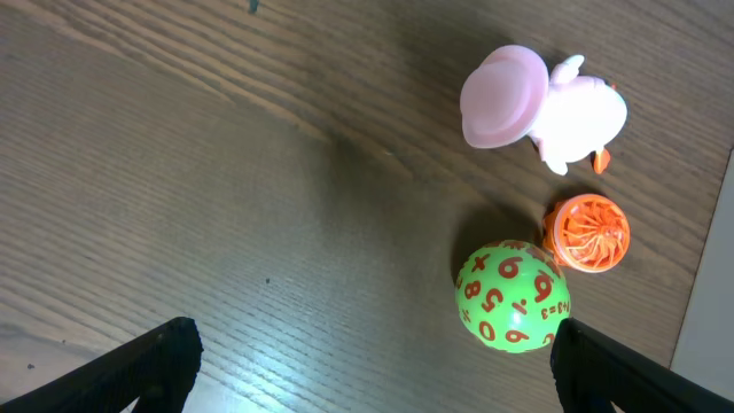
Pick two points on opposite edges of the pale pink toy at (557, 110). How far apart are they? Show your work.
Physical size: about 10.2 cm
Edge pixels: (467, 81), (619, 130)
Size in the image = sqrt((619 - 467)^2 + (130 - 81)^2) = 160 px
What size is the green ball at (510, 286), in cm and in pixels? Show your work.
Physical size: about 6.1 cm
Edge pixels: (499, 242), (526, 350)
Size in the image = sqrt((526 - 499)^2 + (350 - 242)^2) = 111 px
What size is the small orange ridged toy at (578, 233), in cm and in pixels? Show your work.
Physical size: about 5.4 cm
Edge pixels: (546, 233), (630, 233)
Size in the image = 630 - 546 = 84 px
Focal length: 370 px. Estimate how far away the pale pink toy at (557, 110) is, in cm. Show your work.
Distance = focal length * physical size / size in the image = 370 * 10.2 / 160 = 23.6 cm
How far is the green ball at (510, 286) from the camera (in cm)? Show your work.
Distance = focal length * physical size / size in the image = 370 * 6.1 / 111 = 20.3 cm
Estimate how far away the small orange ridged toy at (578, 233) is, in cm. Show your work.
Distance = focal length * physical size / size in the image = 370 * 5.4 / 84 = 23.8 cm
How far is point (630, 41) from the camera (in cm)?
28.5
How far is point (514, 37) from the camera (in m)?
0.278
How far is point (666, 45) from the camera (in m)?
0.287
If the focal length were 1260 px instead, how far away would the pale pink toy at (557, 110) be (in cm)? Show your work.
Distance = focal length * physical size / size in the image = 1260 * 10.2 / 160 = 80.3 cm
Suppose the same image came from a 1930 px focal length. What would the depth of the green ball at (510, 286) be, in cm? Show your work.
Distance = focal length * physical size / size in the image = 1930 * 6.1 / 111 = 106.1 cm
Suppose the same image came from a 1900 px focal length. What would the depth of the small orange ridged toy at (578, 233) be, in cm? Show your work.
Distance = focal length * physical size / size in the image = 1900 * 5.4 / 84 = 122.1 cm
